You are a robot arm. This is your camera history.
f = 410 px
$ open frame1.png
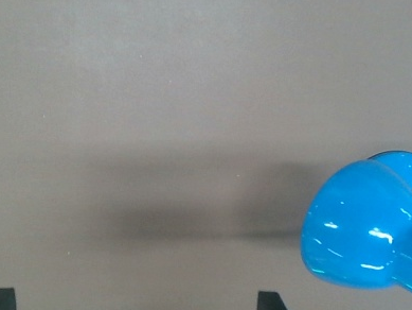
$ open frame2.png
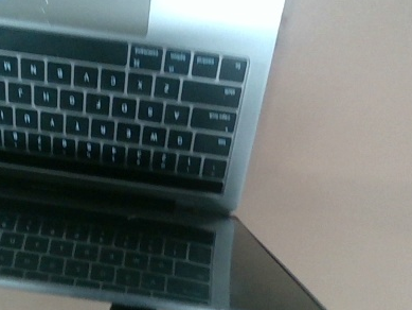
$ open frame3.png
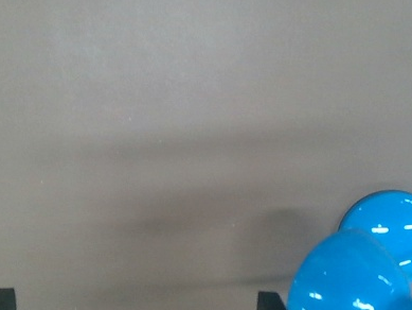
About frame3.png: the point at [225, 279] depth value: 58.7 centimetres
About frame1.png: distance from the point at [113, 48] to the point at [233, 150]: 20.5 centimetres
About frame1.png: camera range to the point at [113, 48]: 51.2 centimetres
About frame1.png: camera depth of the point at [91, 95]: 52.0 centimetres
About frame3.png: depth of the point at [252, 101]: 54.7 centimetres
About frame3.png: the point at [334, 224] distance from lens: 58.6 centimetres
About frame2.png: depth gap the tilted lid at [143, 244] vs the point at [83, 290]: 6.4 centimetres
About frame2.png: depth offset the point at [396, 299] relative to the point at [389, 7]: 9.7 centimetres
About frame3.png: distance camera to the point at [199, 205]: 56.5 centimetres
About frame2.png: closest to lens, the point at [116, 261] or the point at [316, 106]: the point at [116, 261]
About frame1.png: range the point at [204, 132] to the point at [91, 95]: 15.6 centimetres
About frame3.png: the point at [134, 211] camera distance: 55.9 centimetres
